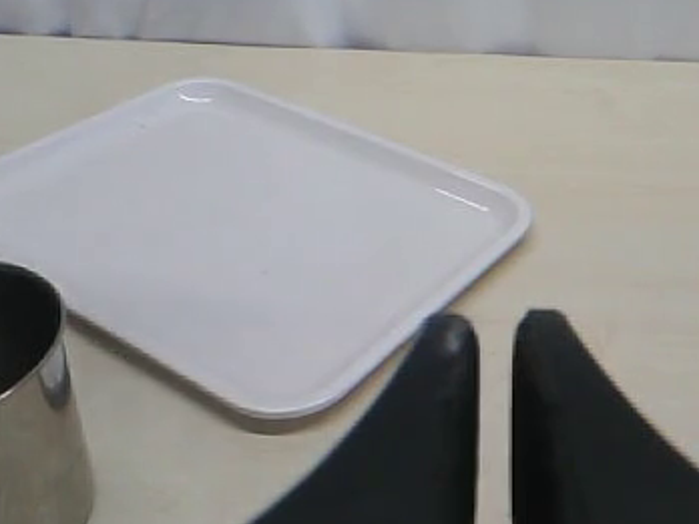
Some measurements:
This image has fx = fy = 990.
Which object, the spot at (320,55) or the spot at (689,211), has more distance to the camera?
the spot at (320,55)
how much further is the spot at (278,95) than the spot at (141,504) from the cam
267 mm
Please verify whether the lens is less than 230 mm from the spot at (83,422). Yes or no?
no
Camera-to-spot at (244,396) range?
412 mm
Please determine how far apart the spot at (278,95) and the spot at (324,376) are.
272 mm
